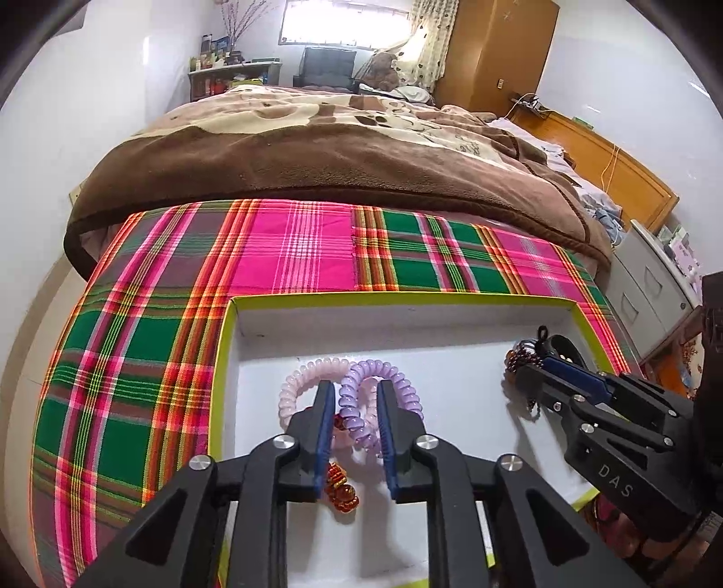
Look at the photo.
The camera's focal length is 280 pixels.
### Estimate the distance from the camera to the spot at (455,319). In mm, please.
183 mm

### Is the spot at (552,148) more in the foreground than the spot at (536,254)?
nope

### distance from the spot at (588,349) to the spot at (455,319), in mm?
141 mm

### Who is nearer to the camera, the spot at (216,418) or the spot at (524,122)?
the spot at (216,418)

### Taking the spot at (167,339) as the reference, how far behind it is the spot at (588,349) in depth, in mm?
32 mm

### Can you measure the spot at (216,418) to the spot at (524,122), in mm?
2356 mm

